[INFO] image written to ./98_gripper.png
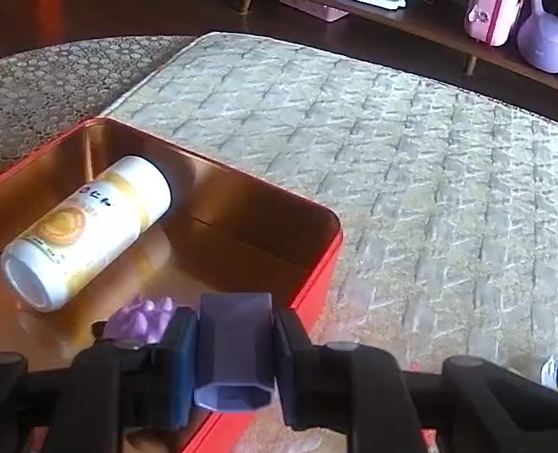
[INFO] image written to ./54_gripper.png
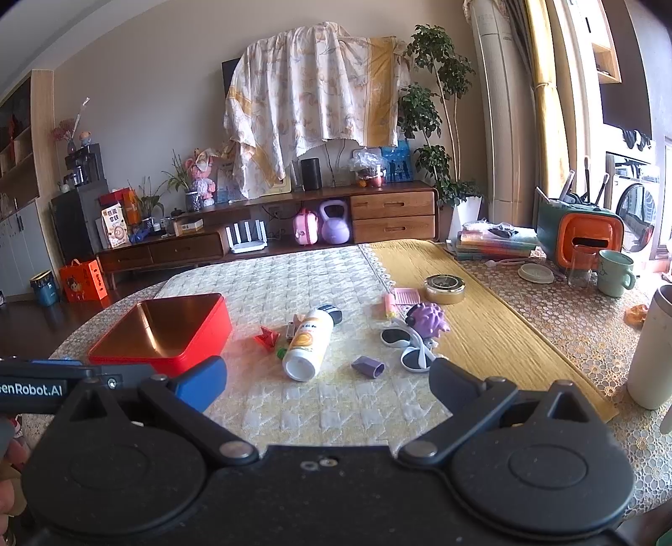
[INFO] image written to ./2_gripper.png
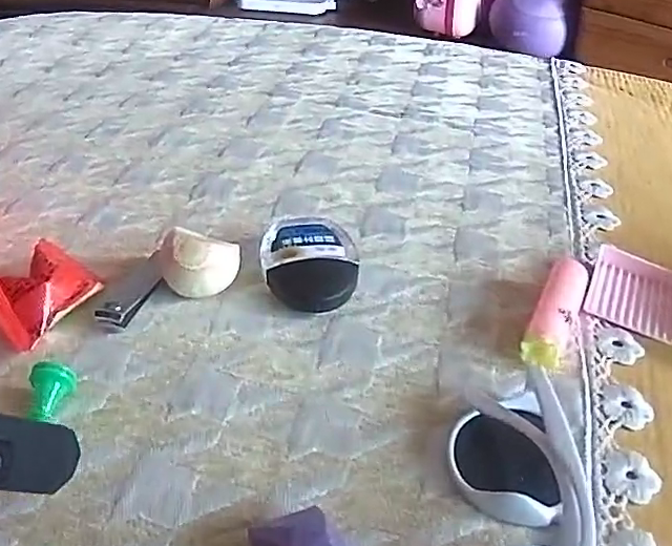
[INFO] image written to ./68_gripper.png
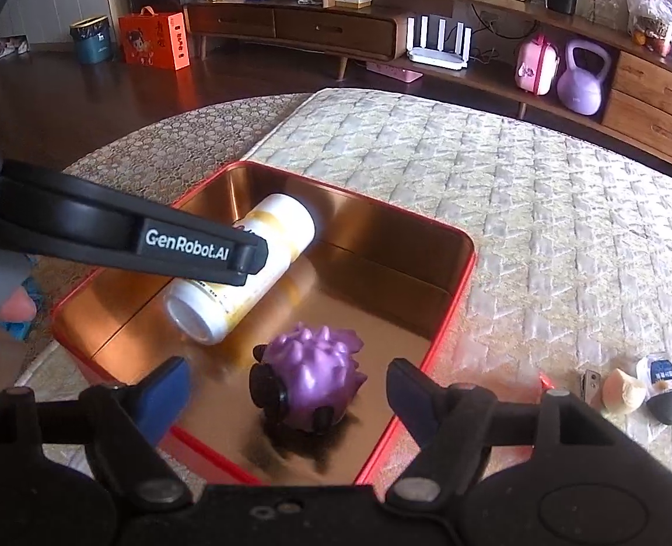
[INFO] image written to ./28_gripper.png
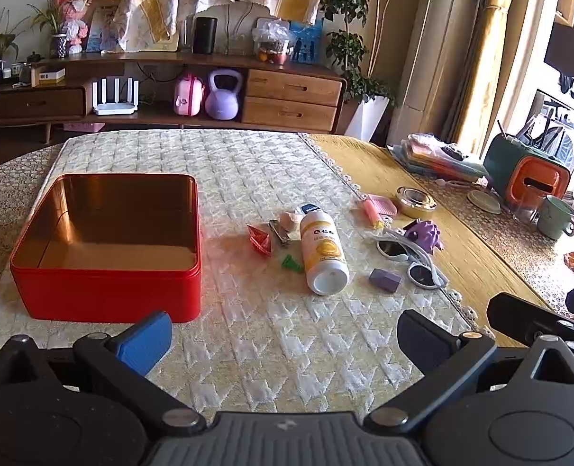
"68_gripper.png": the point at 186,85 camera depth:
71.0 inches
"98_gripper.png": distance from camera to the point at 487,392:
3.2 inches
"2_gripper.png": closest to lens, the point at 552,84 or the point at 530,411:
The point at 530,411
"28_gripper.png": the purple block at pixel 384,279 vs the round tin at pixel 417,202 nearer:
The purple block
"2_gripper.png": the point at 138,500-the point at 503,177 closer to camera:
The point at 138,500
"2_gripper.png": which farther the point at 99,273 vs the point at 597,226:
The point at 597,226
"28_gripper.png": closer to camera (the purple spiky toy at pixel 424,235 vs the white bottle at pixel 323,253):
The white bottle
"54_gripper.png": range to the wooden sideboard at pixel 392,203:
68.9 inches
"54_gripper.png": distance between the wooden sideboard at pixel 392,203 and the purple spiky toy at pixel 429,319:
57.9 inches
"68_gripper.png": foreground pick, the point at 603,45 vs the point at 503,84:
The point at 603,45
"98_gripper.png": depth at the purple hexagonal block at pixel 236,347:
4.9 inches
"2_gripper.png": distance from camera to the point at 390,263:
13.2 inches
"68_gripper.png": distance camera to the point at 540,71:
51.2 inches
